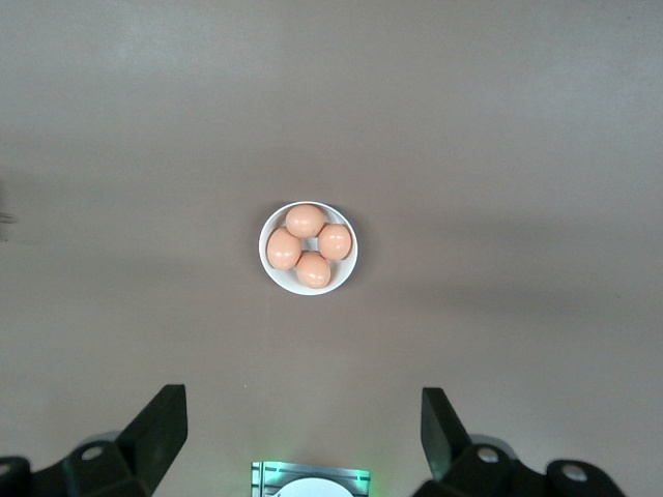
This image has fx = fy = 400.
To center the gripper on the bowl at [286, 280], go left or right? left
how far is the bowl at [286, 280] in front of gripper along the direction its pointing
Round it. 34 centimeters
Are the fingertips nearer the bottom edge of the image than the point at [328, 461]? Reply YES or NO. NO
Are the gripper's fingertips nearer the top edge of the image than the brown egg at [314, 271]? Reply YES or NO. NO
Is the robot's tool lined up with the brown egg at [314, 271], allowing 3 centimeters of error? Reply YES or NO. YES
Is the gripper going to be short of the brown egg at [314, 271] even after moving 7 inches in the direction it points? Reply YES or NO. YES
